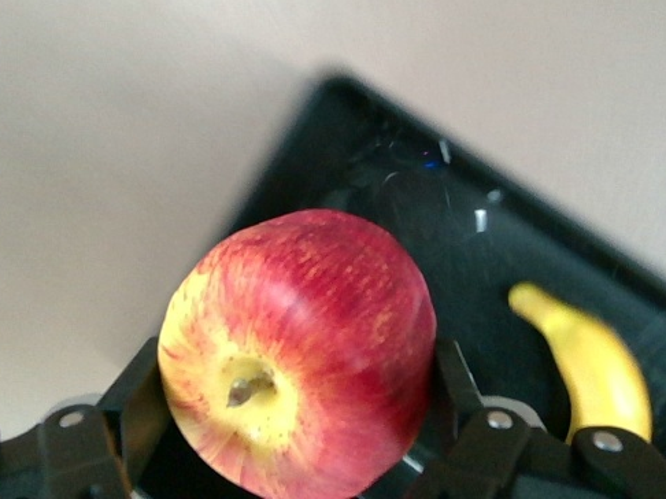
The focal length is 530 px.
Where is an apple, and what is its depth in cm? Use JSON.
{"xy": [295, 351], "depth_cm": 11.9}
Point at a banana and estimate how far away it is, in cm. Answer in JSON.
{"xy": [606, 383], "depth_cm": 28.8}
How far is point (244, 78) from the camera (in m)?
0.355
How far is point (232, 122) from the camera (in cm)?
35.9
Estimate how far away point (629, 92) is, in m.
0.304
